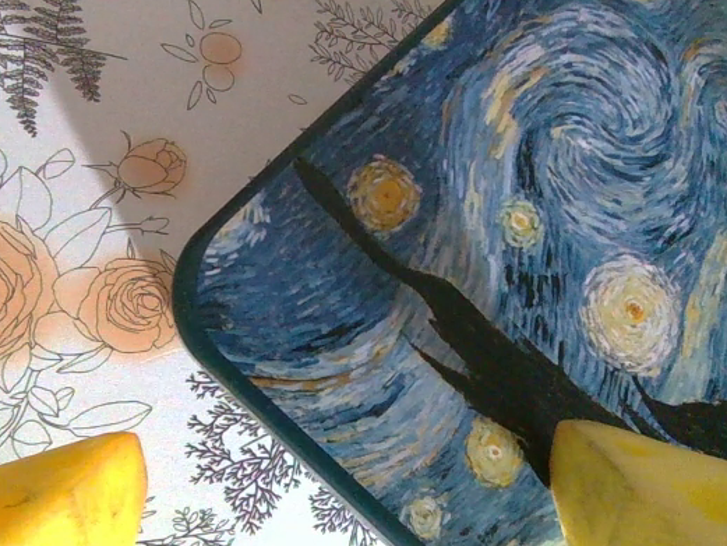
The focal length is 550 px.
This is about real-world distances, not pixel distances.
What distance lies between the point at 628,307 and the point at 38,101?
15.7cm

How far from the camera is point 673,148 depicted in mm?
114

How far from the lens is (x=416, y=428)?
0.290 feet

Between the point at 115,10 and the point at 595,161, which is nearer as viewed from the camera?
the point at 595,161

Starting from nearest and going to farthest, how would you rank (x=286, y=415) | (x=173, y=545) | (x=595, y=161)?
(x=286, y=415)
(x=595, y=161)
(x=173, y=545)

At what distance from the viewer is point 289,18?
0.176m

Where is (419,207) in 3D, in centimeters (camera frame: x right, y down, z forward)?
(1.0, -1.1, 9.5)

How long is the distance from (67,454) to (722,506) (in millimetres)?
90

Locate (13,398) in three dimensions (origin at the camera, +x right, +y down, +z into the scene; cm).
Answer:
(-8.9, 3.2, 13.4)

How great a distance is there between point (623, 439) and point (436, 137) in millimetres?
58

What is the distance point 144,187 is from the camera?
152 millimetres

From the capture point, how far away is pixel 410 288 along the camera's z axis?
92mm

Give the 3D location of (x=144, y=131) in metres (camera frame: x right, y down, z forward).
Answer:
(-0.064, -0.041, 0.155)

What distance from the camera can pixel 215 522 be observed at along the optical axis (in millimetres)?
145

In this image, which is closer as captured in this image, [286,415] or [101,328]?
[286,415]

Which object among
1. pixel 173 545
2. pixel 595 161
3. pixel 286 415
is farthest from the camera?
pixel 173 545

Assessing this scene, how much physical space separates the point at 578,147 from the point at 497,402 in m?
0.052

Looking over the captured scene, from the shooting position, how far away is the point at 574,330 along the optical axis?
0.101 meters

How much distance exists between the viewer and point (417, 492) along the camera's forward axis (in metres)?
0.087

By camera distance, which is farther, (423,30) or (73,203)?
(73,203)

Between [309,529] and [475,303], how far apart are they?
9.5 cm

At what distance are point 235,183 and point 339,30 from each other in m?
0.067

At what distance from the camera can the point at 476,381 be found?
93 millimetres
